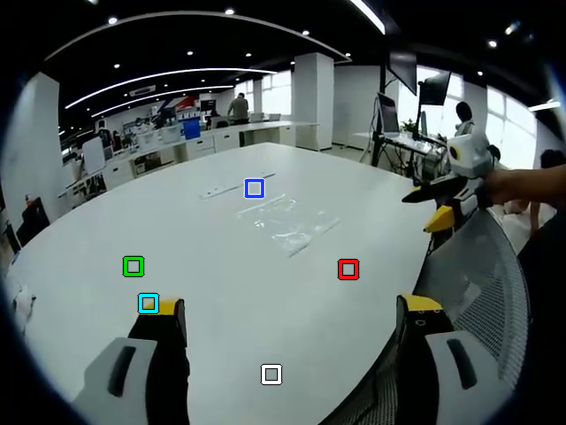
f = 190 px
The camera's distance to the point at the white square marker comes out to 16 cm.
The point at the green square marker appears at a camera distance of 29 cm.
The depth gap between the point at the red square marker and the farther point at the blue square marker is 31 cm.
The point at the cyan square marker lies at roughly 23 cm from the camera.
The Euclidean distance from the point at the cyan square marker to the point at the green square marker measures 12 cm.
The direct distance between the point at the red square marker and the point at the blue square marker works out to 42 cm.
